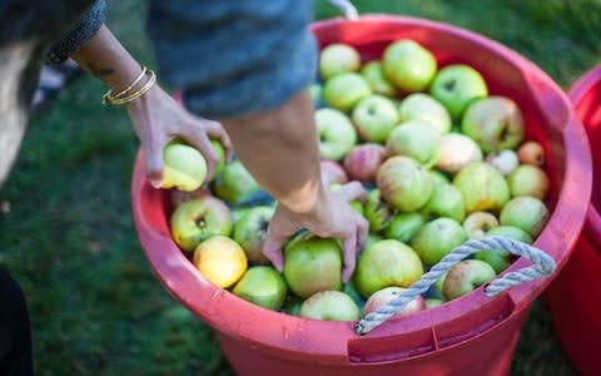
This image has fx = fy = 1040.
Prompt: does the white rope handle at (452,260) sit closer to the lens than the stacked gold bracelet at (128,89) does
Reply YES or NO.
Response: YES.

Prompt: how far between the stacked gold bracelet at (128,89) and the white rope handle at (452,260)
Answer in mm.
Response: Just about 412 mm.

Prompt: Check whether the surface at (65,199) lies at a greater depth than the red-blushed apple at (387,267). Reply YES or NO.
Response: YES.

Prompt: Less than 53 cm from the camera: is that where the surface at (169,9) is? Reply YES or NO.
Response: NO.

